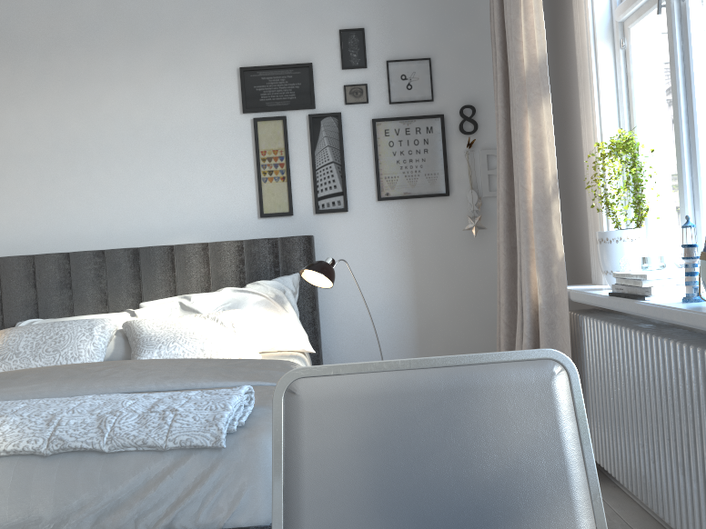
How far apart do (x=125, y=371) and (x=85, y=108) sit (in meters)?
1.84

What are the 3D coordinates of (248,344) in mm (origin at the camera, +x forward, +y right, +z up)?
(3360, -430, -333)

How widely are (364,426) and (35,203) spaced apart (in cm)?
344

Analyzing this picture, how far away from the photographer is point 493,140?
4.08 m

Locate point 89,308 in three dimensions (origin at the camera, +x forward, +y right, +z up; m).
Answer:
(3.93, -1.27, -0.21)

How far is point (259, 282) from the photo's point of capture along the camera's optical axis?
3.82m

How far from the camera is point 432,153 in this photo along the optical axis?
4070 millimetres

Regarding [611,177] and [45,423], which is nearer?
[45,423]

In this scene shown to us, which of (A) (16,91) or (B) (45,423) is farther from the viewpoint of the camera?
(A) (16,91)

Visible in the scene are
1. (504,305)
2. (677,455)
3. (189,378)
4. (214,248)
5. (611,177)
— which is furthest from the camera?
(214,248)

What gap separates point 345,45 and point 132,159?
1.21 metres

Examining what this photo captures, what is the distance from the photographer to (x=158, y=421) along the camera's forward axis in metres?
1.98

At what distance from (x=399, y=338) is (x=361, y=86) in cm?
129

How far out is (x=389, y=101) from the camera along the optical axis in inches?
160

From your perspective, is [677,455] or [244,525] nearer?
[244,525]

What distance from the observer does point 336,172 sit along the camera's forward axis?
13.4 ft

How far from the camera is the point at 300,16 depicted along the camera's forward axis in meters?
4.07

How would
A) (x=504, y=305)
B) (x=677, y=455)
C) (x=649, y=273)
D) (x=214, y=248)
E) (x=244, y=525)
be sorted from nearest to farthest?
(x=244, y=525)
(x=677, y=455)
(x=649, y=273)
(x=504, y=305)
(x=214, y=248)

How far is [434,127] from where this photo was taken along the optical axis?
4069mm

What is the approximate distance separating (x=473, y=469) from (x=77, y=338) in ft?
8.41

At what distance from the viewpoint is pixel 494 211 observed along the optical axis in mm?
4084

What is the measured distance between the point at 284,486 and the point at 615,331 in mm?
1824

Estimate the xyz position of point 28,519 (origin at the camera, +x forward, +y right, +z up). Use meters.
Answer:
(1.87, -0.74, -0.58)
